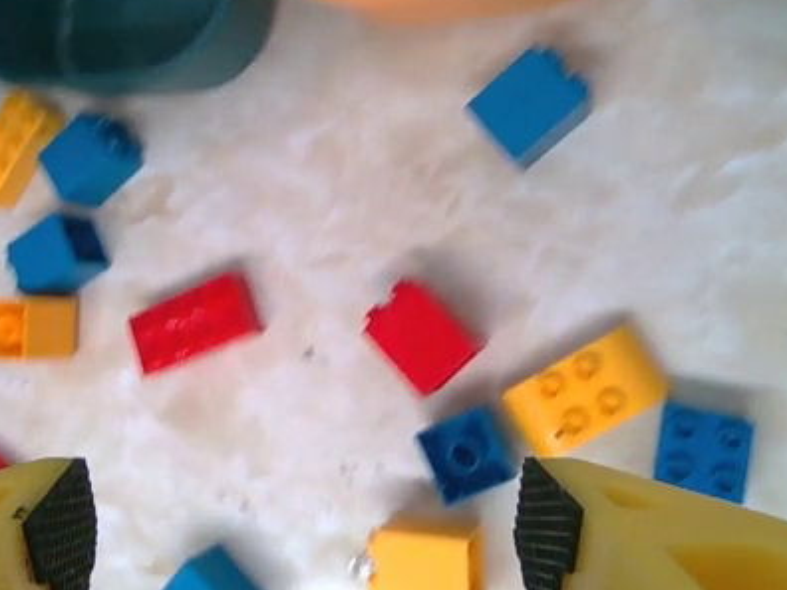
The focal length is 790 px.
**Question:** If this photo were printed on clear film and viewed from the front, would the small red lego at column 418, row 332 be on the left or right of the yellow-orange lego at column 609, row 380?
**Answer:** left

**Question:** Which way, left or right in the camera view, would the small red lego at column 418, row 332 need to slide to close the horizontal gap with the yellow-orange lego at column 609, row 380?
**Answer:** right

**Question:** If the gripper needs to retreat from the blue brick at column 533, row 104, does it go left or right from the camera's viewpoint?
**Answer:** left

